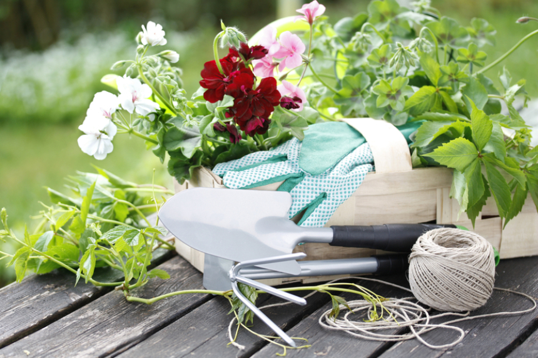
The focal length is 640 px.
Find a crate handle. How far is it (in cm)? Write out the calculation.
Location: (384, 144)
Opposite edges: (360, 118), (408, 170)
Size in the image = √((408 − 360)² + (170 − 118)²) = 71 px
Real size ≈ 7.8 cm
Depth = focal length × real size ÷ size in the image = 640 × 7.8 ÷ 71 = 70.3 cm
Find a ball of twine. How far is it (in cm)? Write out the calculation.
Location: (451, 270)
Opposite edges: (410, 256), (493, 282)
Size in the image = √((493 − 410)² + (282 − 256)²) = 87 px
Real size ≈ 8.4 cm
Depth = focal length × real size ÷ size in the image = 640 × 8.4 ÷ 87 = 61.8 cm
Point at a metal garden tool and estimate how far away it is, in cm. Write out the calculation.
Location: (266, 227)
Opposite edges: (159, 215), (451, 225)
Size in the image = √((451 − 159)² + (225 − 215)²) = 292 px
Real size ≈ 29.4 cm
Depth = focal length × real size ÷ size in the image = 640 × 29.4 ÷ 292 = 64.4 cm
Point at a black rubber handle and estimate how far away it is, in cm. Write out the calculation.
Location: (382, 235)
Opposite edges: (333, 238), (455, 226)
Size in the image = √((455 − 333)² + (238 − 226)²) = 123 px
Real size ≈ 12.6 cm
Depth = focal length × real size ÷ size in the image = 640 × 12.6 ÷ 123 = 65.6 cm
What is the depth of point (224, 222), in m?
0.641
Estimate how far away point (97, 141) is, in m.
0.658
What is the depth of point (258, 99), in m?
0.651
